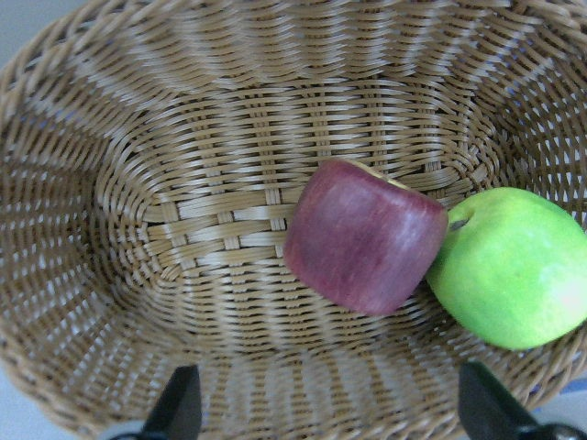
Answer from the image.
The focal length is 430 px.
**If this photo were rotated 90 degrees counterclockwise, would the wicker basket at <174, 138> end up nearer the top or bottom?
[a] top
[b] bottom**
b

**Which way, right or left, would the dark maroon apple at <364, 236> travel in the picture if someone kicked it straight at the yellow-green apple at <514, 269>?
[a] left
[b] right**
b

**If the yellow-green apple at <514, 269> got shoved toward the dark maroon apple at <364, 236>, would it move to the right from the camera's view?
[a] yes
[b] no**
b

